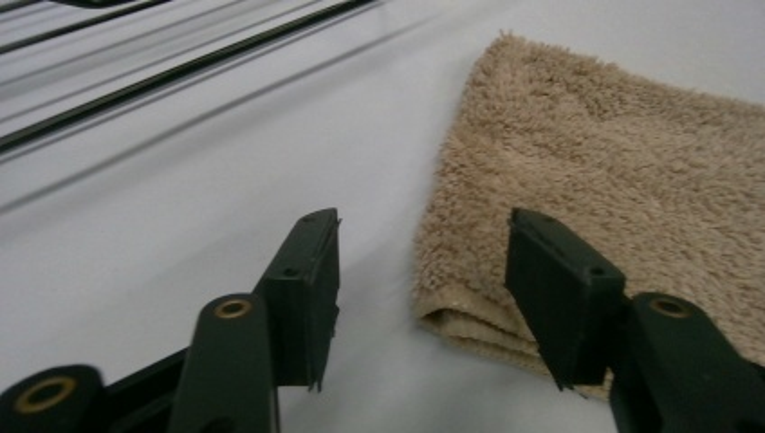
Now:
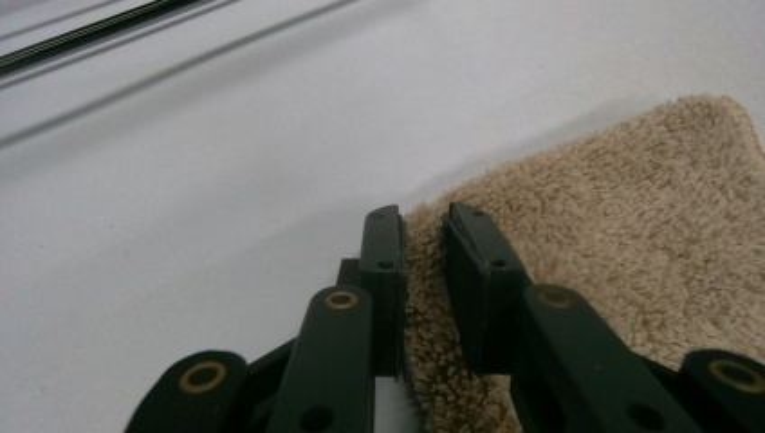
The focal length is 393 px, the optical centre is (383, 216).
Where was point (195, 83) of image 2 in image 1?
[193, 140]
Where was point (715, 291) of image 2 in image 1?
hidden
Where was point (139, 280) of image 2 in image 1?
[143, 313]
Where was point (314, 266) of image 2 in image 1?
hidden
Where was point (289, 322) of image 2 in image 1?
hidden
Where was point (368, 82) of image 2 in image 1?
[344, 132]
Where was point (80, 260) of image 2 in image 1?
[91, 298]
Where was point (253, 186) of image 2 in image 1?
[244, 227]
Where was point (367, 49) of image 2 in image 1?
[342, 104]
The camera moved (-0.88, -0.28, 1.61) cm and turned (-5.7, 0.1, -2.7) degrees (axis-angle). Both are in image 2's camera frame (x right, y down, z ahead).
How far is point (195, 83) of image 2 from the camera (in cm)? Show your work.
Same point in image 1: (193, 140)
Lens distortion: small
Corrected for the turn = (193, 140) rotated by (5.7, -0.1, 2.7) degrees = (192, 89)
Shift in y = 89 - 83 = 6 px, too small to triangulate
Estimated depth: about 12.9 cm
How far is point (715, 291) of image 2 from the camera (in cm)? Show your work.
Same point in image 1: hidden, so can't triangulate
Estimated depth: about 9.6 cm
